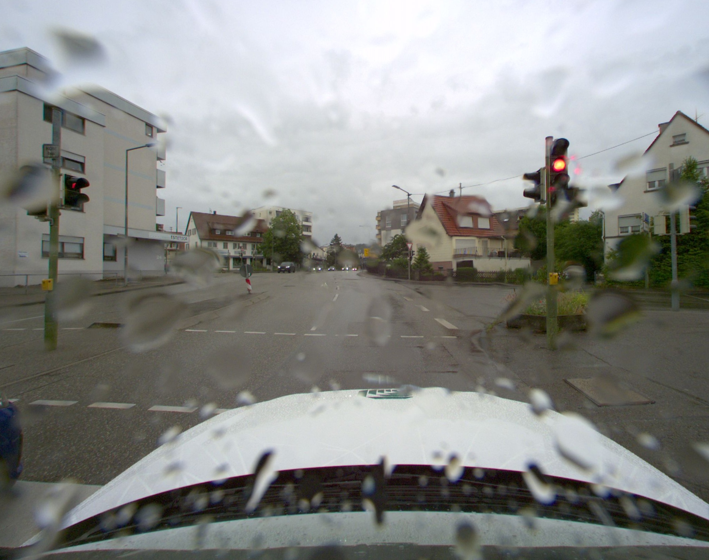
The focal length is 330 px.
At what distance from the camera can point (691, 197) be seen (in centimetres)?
1685

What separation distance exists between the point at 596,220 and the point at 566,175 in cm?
2833

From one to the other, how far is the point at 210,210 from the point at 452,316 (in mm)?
78702

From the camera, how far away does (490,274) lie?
25.6 metres

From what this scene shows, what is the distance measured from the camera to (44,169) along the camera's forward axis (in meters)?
5.90

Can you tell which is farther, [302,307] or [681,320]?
[302,307]

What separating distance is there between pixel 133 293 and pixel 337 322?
1415 centimetres

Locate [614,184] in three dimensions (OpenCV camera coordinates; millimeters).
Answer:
(20816, -7513, 24457)

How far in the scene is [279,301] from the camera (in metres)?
13.3

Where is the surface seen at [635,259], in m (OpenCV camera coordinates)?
(17.47, -1.22, 19.09)

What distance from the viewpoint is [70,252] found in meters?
24.5

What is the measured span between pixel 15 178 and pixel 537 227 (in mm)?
44842

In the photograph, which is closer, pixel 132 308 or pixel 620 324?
pixel 620 324

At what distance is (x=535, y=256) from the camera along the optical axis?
127ft

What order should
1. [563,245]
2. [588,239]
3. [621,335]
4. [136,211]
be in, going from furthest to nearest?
[136,211], [563,245], [588,239], [621,335]

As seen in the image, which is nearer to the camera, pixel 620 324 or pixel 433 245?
pixel 620 324

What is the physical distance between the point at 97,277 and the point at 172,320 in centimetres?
2307

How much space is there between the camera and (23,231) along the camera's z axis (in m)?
21.9

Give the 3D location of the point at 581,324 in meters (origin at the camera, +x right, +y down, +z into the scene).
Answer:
(4.61, 0.89, 6.38)

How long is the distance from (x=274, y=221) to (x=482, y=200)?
49.1 m

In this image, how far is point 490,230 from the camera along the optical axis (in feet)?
112

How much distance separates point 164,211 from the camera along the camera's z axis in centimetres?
3363

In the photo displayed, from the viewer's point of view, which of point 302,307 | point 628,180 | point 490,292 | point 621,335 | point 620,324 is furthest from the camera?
point 628,180
